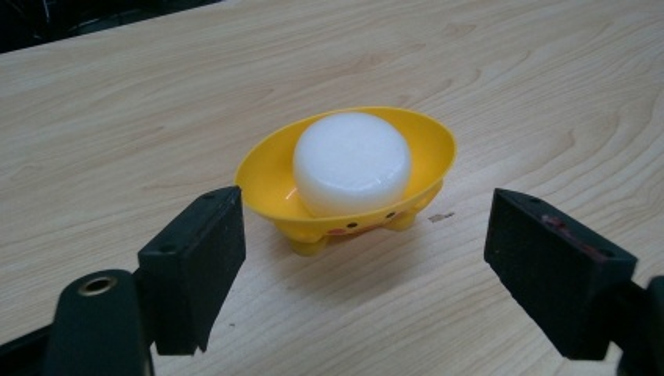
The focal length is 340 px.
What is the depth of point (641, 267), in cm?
21.0
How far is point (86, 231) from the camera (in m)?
0.23
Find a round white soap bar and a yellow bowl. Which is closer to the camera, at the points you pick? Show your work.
Round white soap bar: pixel (351, 159), depth ≈ 17.7 cm
Yellow bowl: pixel (263, 177), depth ≈ 20.1 cm
Comparison: 17.7 < 20.1
Closer: round white soap bar
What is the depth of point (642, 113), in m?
0.28
